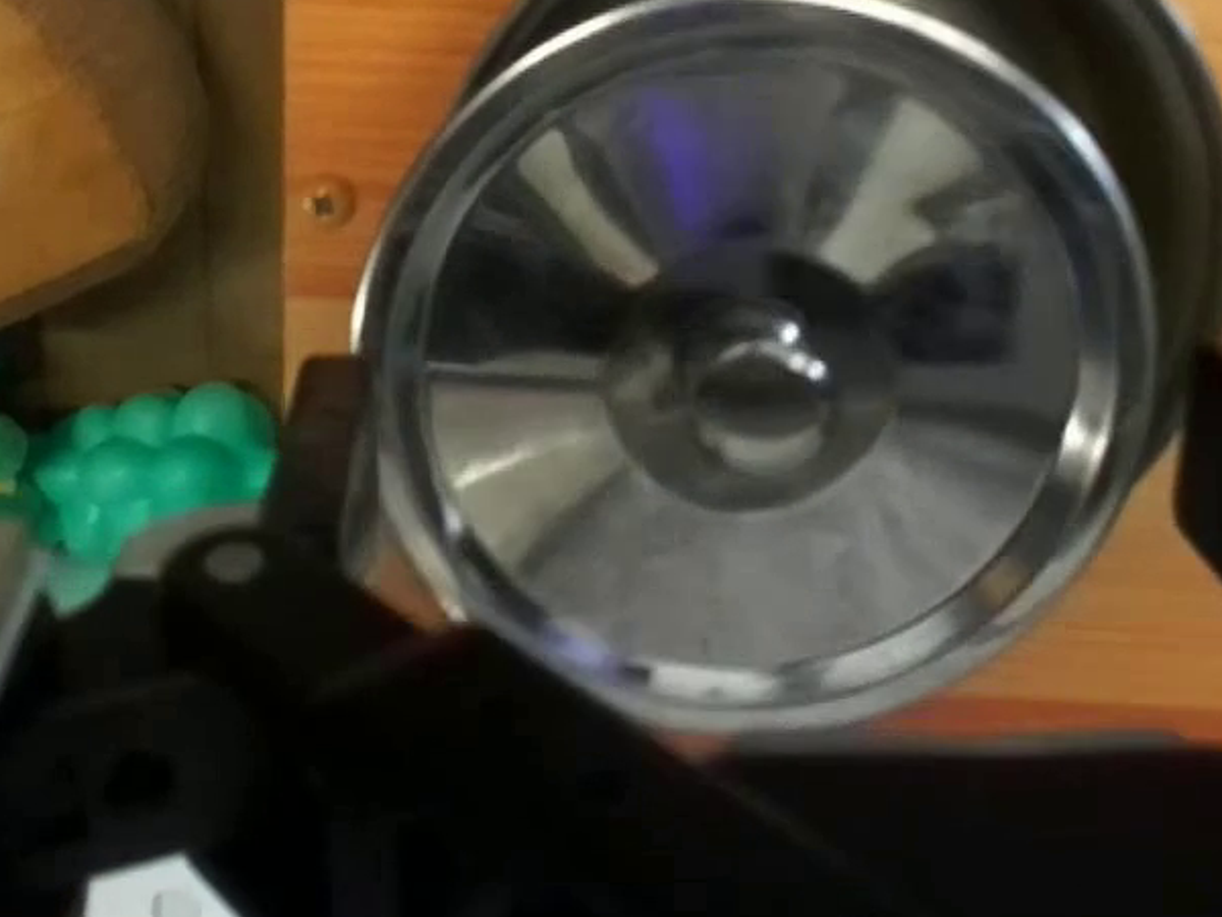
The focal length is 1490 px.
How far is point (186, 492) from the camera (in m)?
0.298
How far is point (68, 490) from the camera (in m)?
0.305
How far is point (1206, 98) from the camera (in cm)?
18.3
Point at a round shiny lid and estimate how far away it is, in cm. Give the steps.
Location: (626, 532)
Edge pixels: (424, 155), (1090, 545)
Span in pixels = sqrt((1090 - 424)^2 + (545 - 155)^2) = 772 px
Actual span ≈ 9.7 cm
Depth = focal length * actual span / span in pixels = 1490 * 9.7 / 772 = 18.7 cm
